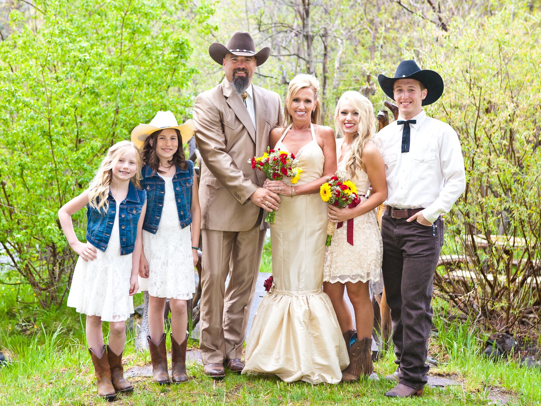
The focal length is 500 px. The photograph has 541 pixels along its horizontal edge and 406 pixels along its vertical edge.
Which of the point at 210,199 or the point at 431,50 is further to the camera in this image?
the point at 431,50

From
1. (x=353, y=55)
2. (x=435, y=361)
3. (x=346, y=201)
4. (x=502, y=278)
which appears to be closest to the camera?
(x=346, y=201)

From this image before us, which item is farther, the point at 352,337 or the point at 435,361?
the point at 435,361

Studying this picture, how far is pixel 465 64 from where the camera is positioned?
5.97 metres

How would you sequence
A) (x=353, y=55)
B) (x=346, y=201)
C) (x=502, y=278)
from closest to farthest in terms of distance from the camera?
(x=346, y=201)
(x=502, y=278)
(x=353, y=55)

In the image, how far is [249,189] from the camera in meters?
4.13

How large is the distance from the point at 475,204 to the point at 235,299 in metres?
3.27

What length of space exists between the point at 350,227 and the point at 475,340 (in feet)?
9.89

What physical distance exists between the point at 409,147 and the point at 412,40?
9657mm

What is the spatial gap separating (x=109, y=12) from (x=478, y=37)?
5.40 meters

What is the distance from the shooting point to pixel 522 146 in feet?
19.8

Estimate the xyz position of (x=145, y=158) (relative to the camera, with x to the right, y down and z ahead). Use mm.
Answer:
(-1003, -360, 4033)

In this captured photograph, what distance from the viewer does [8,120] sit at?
671 cm

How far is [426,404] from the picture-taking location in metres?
3.72

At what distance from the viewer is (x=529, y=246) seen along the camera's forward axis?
602cm

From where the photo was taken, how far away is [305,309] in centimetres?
410

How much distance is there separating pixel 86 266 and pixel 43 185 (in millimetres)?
3899

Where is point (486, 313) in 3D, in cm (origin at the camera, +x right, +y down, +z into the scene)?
(273, 140, 636)

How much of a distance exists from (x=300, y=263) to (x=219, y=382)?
1185 mm

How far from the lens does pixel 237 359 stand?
4475 mm

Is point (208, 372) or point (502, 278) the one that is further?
point (502, 278)

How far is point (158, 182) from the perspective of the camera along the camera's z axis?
395cm

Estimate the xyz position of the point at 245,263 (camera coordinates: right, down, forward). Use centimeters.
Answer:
(-22, 53, 442)
